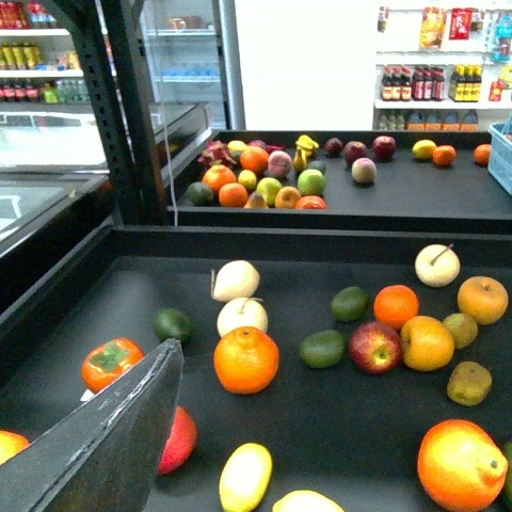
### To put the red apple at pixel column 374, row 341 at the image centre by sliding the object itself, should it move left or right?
left

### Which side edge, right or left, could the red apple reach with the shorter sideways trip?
right

